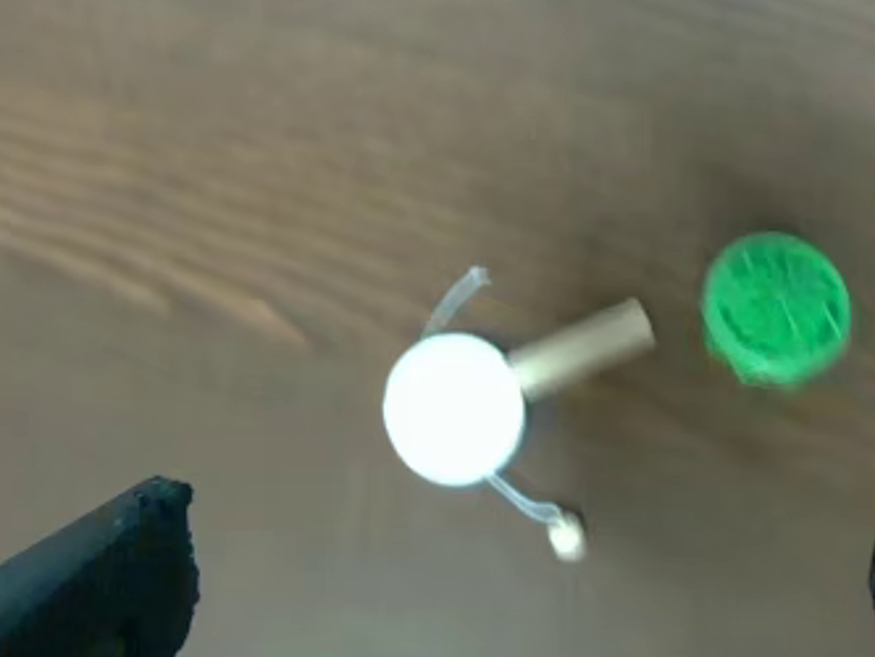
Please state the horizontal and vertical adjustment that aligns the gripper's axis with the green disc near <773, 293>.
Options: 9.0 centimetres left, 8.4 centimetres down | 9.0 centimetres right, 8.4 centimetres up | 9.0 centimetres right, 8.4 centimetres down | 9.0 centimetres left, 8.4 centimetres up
9.0 centimetres right, 8.4 centimetres down
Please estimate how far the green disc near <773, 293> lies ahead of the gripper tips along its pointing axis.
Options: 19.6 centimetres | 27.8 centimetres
19.6 centimetres
